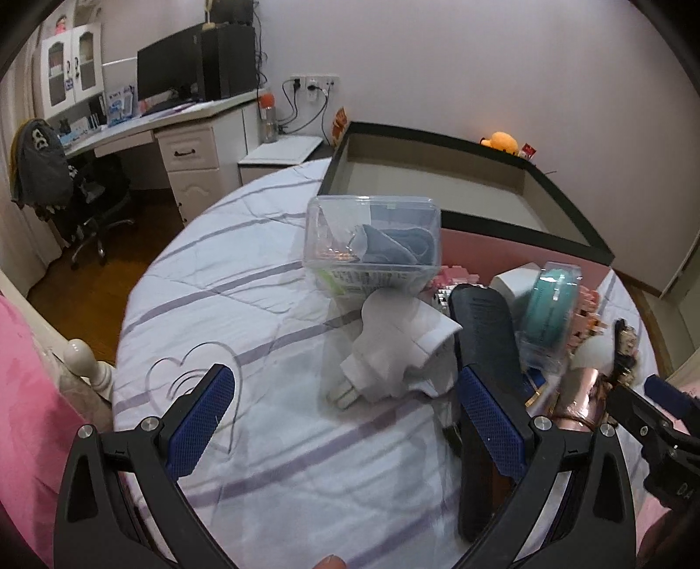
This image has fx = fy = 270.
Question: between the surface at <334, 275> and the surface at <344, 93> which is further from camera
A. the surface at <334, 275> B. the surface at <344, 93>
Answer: B

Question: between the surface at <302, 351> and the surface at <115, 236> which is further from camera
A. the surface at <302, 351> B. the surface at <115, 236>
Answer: B

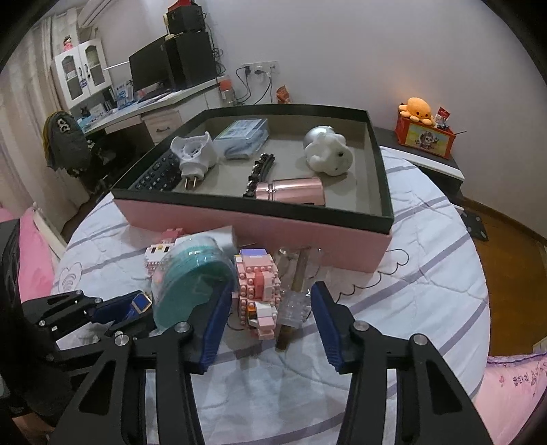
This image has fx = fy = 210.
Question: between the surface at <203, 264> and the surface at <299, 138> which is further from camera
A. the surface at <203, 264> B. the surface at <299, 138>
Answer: B

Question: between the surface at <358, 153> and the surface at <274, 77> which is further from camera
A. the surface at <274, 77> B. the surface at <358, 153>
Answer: A

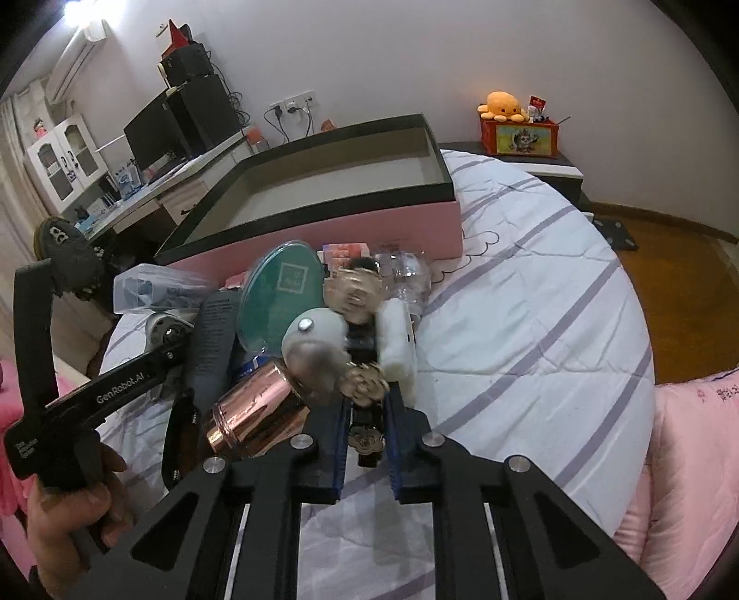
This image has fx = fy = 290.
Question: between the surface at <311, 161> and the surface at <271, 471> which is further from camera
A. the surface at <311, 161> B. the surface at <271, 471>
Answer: A

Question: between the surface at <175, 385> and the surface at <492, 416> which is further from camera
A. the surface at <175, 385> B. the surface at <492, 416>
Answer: A

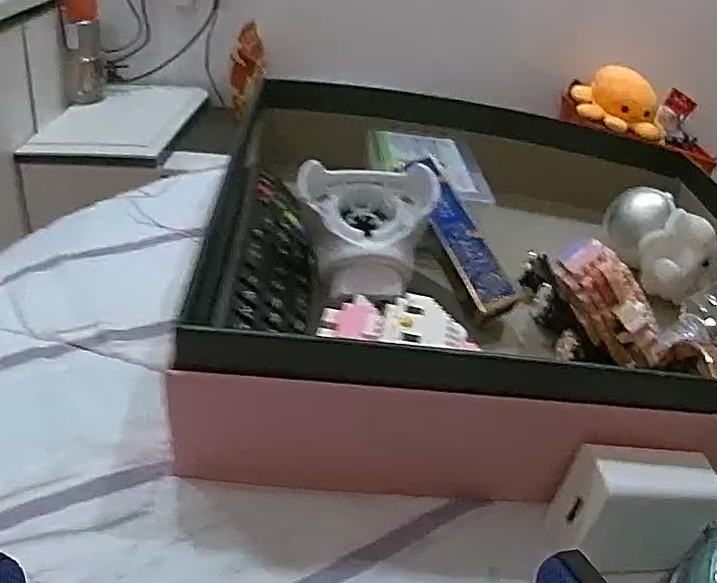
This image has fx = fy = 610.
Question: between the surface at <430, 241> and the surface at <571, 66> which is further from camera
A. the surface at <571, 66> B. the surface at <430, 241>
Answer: A

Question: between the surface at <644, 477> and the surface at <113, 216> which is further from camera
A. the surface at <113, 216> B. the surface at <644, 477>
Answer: A

